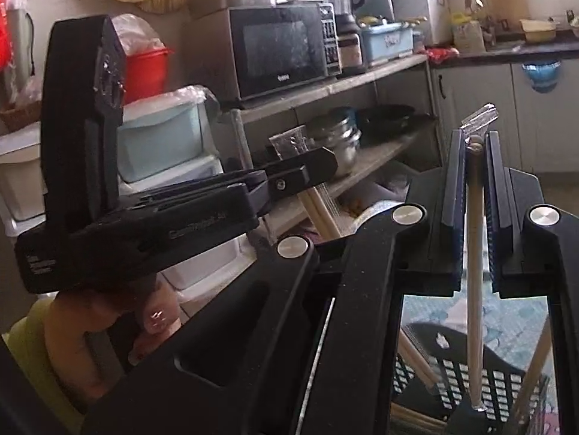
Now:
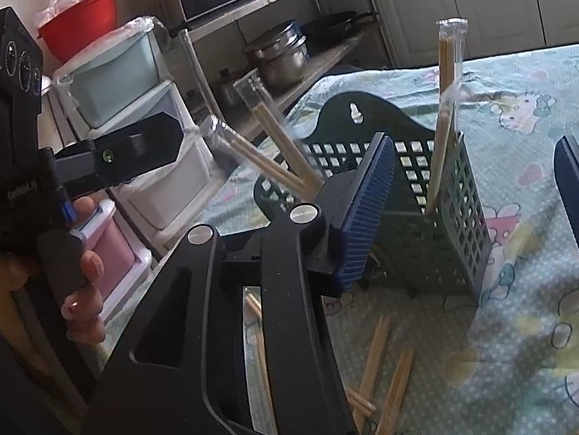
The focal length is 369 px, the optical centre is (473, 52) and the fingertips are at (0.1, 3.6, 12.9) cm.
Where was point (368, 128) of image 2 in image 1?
[454, 353]
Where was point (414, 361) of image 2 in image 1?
out of view
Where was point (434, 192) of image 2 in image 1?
[516, 425]
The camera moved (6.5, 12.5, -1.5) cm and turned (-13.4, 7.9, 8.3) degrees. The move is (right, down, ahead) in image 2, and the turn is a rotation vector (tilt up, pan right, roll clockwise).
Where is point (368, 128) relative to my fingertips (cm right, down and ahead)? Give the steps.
Match in image 1: (454, 353)
Lens distortion: too large to triangulate
Estimated depth ≈ 28.6 cm
Right of the camera ≈ -8.5 cm
Down from the camera ≈ 6.1 cm
From the fingertips = (right, down, depth) - fingertips = (-8.5, 6.1, 28.6) - (0.1, 3.6, 12.9) = (-8.6, 2.5, 15.7) cm
If I closed now, would that point be between the fingertips? no
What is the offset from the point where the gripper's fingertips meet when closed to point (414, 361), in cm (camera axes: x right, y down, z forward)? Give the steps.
Match in image 1: out of view, so can't triangulate
Estimated depth ≈ 19.6 cm
Right of the camera ≈ -4.4 cm
Down from the camera ≈ 22.5 cm
From the fingertips = (right, down, depth) - fingertips = (-4.4, 22.5, 19.6) - (0.1, 3.6, 12.9) = (-4.5, 18.9, 6.7) cm
If I closed now, would that point be between the fingertips? no
